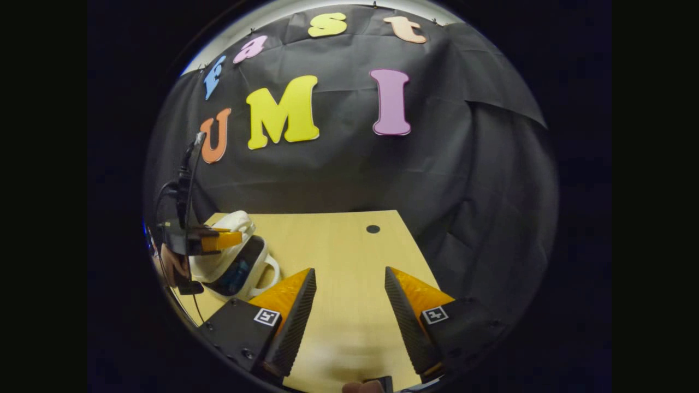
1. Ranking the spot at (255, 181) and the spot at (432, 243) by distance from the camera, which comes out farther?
The spot at (432, 243).
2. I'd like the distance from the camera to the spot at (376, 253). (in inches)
Around 21.8 inches.
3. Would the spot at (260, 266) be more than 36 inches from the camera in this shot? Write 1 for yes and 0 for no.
0
